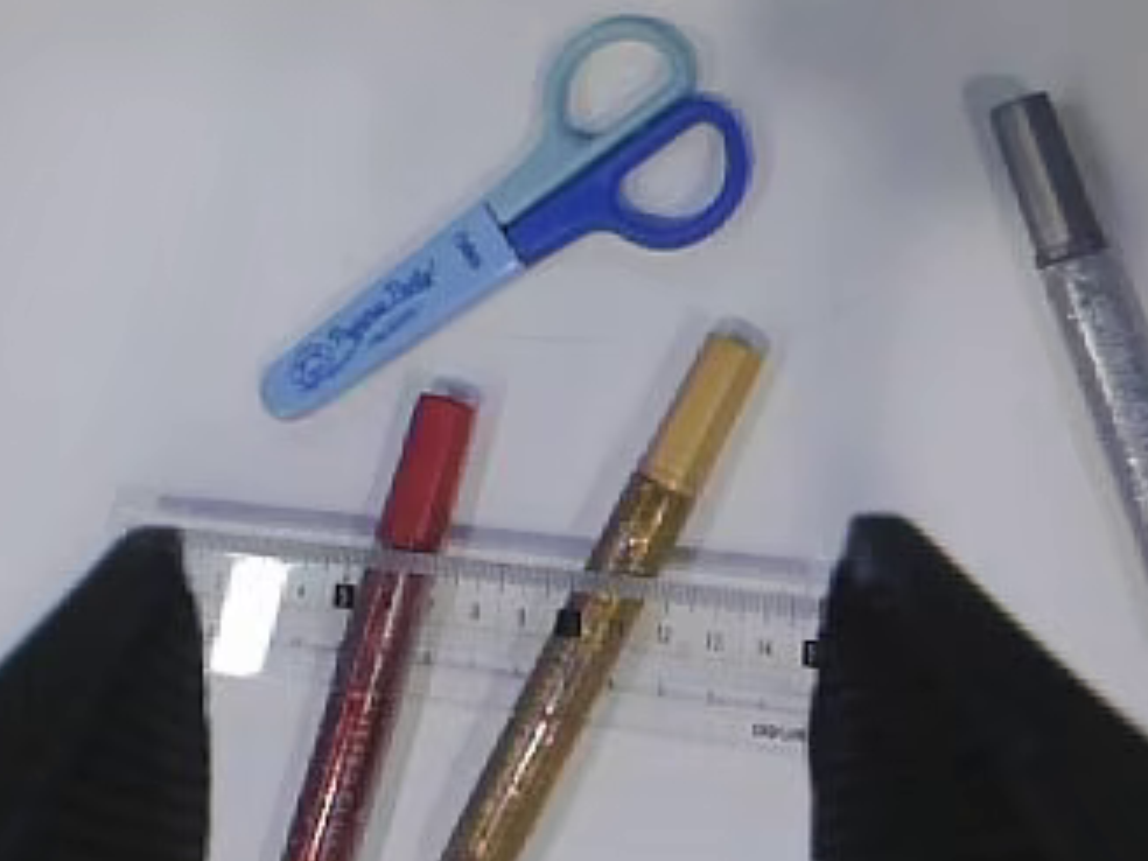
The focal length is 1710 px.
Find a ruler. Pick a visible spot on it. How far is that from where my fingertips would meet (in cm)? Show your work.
Where the fingertips would meet: pixel (498, 569), depth ≈ 12.1 cm
Ruler: pixel (722, 652), depth ≈ 33.8 cm
Forward = object depth - fingertip depth = 33.8 - 12.1 = 21.7 cm
Right of the fingertips ≈ 4.2 cm
Down from the fingertips ≈ 6.2 cm
Total distance = sqrt(forward^2 + right^2 + down^2) = sqrt(21.7^2 + 4.2^2 + 6.2^2) = 23.0 cm
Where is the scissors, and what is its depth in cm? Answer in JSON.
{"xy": [558, 197], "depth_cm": 37.0}
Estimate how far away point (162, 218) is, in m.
0.410
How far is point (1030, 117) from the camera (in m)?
0.332
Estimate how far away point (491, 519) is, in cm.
37.1
